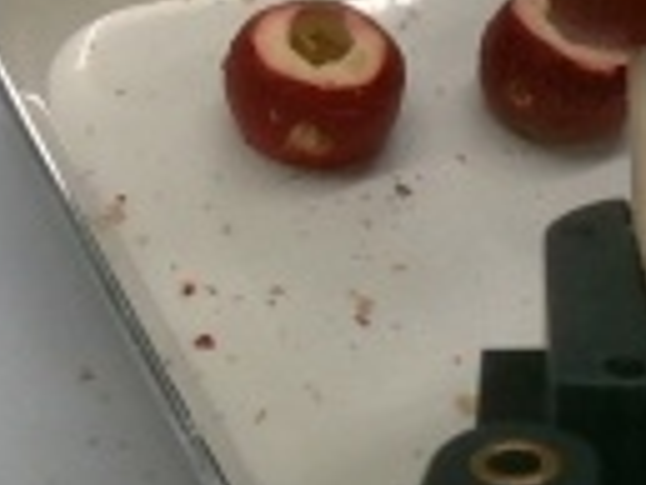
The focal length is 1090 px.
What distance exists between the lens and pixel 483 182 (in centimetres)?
18.8

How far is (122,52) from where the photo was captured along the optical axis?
0.660ft

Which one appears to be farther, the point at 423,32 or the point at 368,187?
the point at 423,32

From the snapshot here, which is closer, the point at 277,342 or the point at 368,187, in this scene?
the point at 277,342

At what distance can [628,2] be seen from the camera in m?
0.089

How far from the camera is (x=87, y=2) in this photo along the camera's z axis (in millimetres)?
202

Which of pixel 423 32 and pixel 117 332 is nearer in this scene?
pixel 117 332

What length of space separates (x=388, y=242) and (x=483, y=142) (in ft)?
0.100

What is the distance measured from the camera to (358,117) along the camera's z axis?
0.580 feet

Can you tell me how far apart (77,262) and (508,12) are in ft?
0.269

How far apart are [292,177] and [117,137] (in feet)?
0.096

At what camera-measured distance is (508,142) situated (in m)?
0.195

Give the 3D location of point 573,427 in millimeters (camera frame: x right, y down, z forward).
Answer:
(17, 13, 74)

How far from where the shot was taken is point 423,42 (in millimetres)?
210

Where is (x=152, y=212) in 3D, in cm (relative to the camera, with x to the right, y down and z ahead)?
(-2.6, -0.5, 17.9)

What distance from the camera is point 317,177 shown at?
0.185m
